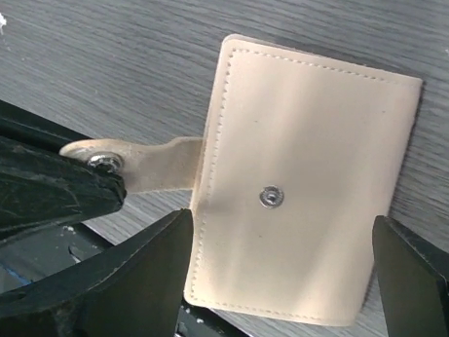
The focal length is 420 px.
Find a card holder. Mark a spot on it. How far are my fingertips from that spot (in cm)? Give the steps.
Where the fingertips would meet: at (278, 224), depth ≈ 14.9 cm
Card holder: at (319, 137), depth ≈ 15.4 cm
Ahead = object depth - fingertip depth = 15.4 - 14.9 = 0.5 cm
Right of the fingertips ≈ 1.5 cm
Down from the fingertips ≈ -3.1 cm
Distance = sqrt(ahead^2 + right^2 + down^2) = sqrt(0.5^2 + 1.5^2 + (-3.1)^2) = 3.5 cm
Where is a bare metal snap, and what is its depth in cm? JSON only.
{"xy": [268, 197], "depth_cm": 15.8}
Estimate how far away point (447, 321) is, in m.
0.082
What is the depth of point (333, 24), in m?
0.178
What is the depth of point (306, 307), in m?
0.171
